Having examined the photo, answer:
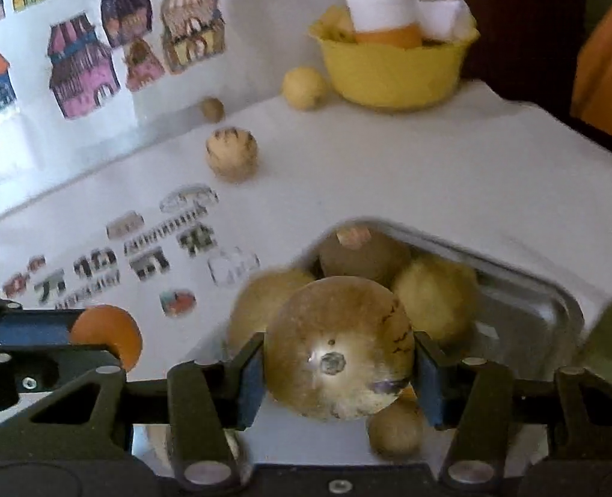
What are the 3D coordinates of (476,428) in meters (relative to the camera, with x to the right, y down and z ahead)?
(0.028, 0.031, 0.068)

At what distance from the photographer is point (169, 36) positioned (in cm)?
46.5

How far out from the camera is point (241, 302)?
269 mm

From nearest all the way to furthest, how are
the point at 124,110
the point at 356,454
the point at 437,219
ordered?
the point at 356,454 → the point at 437,219 → the point at 124,110

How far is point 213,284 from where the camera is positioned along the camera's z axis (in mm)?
345

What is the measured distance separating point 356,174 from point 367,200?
1.69 inches

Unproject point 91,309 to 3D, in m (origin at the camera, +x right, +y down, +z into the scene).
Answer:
(-0.094, 0.027, 0.179)

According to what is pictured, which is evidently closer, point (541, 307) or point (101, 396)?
point (101, 396)

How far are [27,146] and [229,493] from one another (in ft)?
1.62

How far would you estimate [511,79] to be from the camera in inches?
26.36

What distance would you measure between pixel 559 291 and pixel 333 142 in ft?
0.97

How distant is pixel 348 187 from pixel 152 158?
244 mm

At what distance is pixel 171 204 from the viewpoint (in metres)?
0.43

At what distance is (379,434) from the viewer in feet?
0.72

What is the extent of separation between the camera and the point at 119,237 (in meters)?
0.40

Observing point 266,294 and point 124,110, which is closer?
point 266,294

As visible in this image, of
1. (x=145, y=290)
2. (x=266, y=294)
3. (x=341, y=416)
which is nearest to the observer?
(x=341, y=416)

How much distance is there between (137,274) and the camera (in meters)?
0.36

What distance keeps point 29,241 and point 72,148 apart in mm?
118

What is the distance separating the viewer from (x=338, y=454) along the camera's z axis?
0.23 m

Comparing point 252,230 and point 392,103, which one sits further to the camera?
point 392,103

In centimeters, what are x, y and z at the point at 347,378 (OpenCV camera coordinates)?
(1.1, 3.5, 11.6)

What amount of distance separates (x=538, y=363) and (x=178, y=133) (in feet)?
1.56
